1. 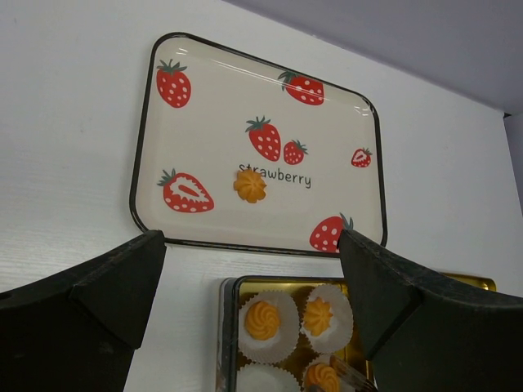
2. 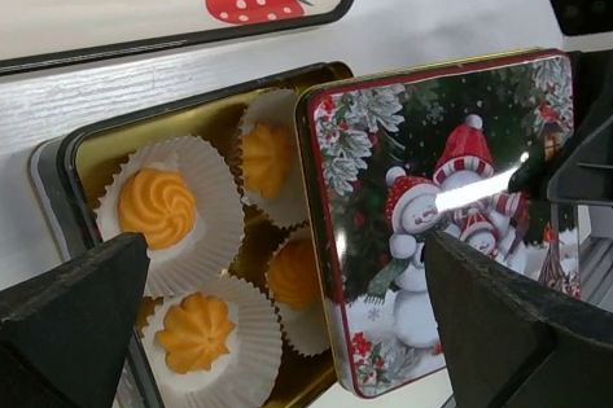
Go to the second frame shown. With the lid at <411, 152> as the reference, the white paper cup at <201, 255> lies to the left in the picture.
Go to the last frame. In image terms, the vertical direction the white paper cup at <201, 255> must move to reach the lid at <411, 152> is up.
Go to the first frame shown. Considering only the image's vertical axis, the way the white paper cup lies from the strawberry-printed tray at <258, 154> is down.
